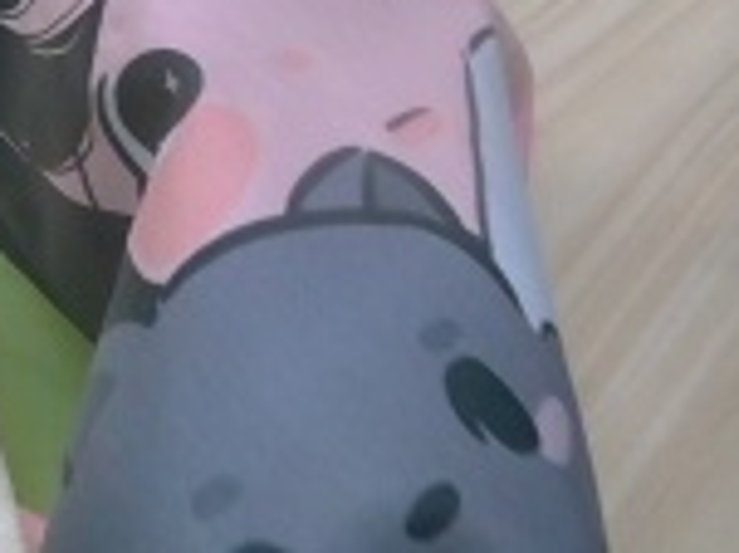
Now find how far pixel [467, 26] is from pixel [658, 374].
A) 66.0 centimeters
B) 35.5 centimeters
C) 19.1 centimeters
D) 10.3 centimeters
D) 10.3 centimeters
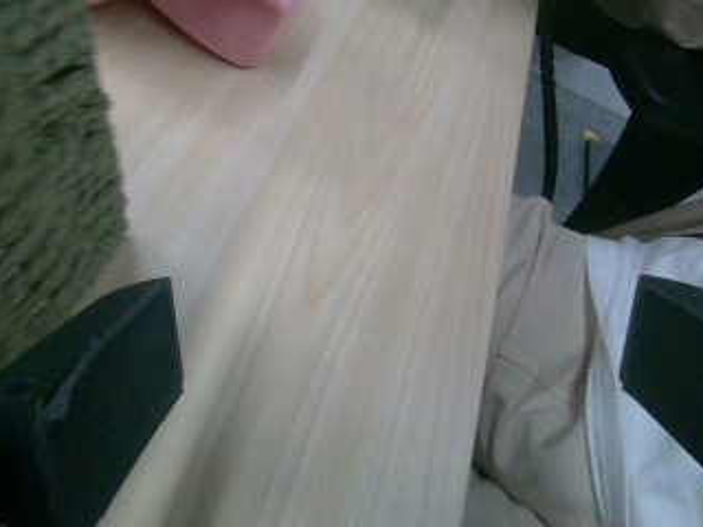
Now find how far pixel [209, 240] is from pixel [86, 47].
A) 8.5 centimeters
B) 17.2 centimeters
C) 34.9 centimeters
A) 8.5 centimeters
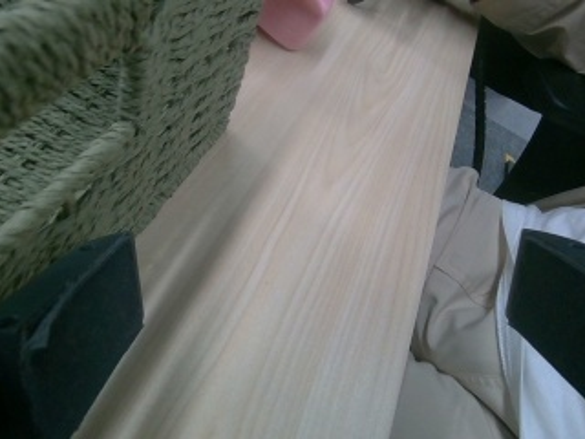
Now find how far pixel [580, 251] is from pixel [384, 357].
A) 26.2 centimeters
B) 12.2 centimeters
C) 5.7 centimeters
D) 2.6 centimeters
B) 12.2 centimeters
